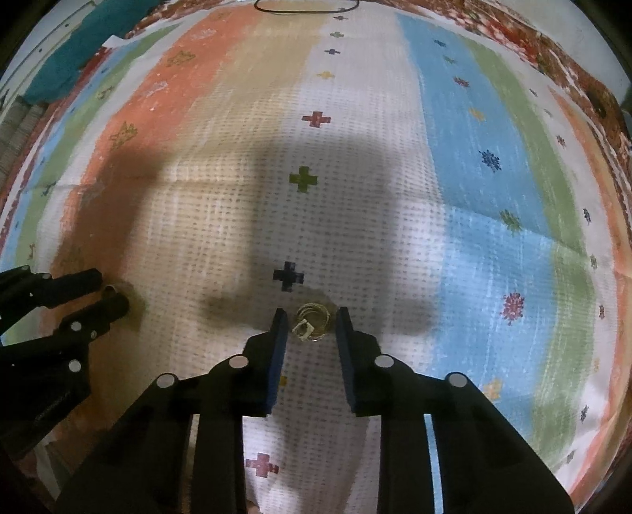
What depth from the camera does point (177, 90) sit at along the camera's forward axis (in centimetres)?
16.8

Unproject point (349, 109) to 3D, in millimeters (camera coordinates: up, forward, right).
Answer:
(110, 154, 25)

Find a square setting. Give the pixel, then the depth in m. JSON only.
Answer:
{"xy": [311, 322], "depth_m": 0.120}

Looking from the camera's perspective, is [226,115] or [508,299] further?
[226,115]

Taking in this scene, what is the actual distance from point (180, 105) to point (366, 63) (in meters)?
0.177

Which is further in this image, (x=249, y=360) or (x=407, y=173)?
(x=407, y=173)

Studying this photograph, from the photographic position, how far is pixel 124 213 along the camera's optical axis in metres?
0.136

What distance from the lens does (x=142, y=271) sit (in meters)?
0.126

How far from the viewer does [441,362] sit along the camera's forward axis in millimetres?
111

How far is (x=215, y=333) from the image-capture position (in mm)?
119

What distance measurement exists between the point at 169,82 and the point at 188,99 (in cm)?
6.1

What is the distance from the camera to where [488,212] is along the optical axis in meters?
0.131

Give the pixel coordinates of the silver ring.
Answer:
(111, 291)

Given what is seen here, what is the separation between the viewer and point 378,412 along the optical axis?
0.063 metres

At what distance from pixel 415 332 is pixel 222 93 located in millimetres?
229

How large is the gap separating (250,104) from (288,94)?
0.031 m

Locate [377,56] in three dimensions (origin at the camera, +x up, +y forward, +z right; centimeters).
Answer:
(20.6, 17.7, 6.4)

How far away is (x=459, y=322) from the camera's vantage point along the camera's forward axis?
4.58 inches

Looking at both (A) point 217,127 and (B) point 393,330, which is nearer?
(B) point 393,330
